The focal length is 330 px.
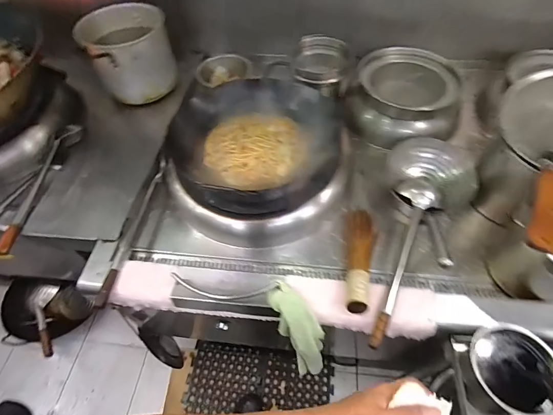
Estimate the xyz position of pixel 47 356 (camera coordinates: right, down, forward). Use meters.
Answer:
(-0.963, 0.625, 1.376)

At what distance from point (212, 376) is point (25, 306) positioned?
0.957 meters

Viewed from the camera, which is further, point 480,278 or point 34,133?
point 34,133

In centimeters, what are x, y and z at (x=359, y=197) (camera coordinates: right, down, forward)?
(23.4, -2.8, 92.6)

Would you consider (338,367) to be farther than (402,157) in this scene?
Yes

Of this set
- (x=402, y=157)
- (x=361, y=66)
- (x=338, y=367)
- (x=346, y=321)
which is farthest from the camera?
(x=338, y=367)

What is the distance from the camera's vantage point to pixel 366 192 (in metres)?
0.928

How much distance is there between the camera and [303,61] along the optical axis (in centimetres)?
109.0

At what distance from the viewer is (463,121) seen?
1.161 meters

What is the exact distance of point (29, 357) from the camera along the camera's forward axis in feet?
4.901

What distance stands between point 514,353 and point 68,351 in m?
1.676

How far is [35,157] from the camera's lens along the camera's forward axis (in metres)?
1.101

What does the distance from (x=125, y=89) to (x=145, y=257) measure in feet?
1.863

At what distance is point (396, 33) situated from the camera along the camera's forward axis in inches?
60.20

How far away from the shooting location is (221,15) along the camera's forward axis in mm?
1281

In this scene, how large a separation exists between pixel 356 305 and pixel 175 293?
0.403 metres

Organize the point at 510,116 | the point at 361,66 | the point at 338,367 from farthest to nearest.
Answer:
the point at 338,367
the point at 361,66
the point at 510,116

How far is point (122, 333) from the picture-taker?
59.14 inches

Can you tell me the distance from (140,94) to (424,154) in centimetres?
94.7

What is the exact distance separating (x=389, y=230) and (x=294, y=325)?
1.254 feet

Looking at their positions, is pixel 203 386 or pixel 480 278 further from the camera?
pixel 203 386

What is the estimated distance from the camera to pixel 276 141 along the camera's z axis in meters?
0.892

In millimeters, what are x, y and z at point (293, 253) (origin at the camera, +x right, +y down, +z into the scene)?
(46, 125, 885)
